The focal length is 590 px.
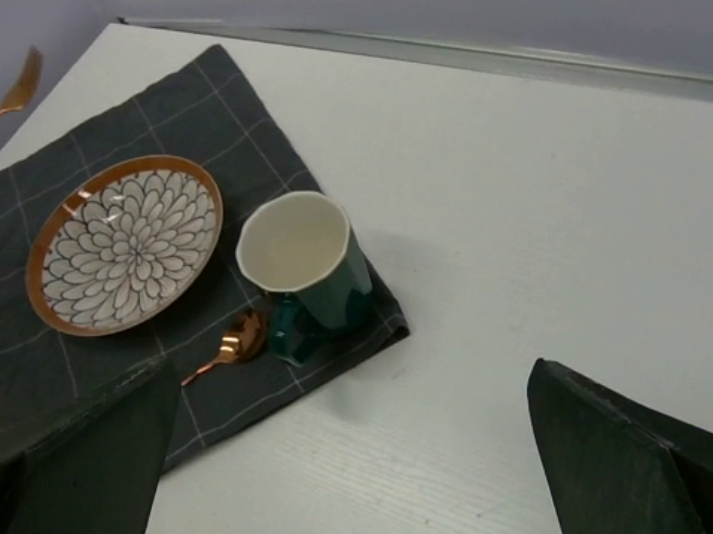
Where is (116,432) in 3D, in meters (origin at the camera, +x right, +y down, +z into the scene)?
(-0.046, 0.032, 0.110)

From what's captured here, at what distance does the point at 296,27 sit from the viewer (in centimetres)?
74.2

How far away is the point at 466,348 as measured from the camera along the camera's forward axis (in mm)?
452

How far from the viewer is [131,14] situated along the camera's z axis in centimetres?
86.3

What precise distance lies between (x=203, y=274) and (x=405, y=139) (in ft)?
0.774

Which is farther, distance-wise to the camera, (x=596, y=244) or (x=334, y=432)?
(x=596, y=244)

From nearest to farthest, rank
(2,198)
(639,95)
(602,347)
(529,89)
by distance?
(602,347) → (639,95) → (529,89) → (2,198)

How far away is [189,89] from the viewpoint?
27.88 inches

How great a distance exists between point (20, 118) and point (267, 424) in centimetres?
59.7

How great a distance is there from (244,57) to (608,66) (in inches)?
16.16

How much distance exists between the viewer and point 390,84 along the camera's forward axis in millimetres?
630

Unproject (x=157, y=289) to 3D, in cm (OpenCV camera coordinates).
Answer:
(-18.7, 2.1, 54.8)

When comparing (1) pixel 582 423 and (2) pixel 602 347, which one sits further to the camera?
(2) pixel 602 347

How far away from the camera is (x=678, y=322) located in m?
0.424

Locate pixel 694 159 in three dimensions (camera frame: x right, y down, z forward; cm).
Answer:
(28.2, -8.9, 49.3)

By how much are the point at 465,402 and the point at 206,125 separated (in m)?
0.430

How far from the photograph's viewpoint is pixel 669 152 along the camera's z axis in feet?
1.649

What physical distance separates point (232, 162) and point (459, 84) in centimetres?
24.8

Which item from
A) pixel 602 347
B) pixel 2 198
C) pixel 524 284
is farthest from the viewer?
pixel 2 198

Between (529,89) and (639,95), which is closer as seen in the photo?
(639,95)

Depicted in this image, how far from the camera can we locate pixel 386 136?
0.591 meters

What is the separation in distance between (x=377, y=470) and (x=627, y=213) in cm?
28.8

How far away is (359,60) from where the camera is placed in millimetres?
662
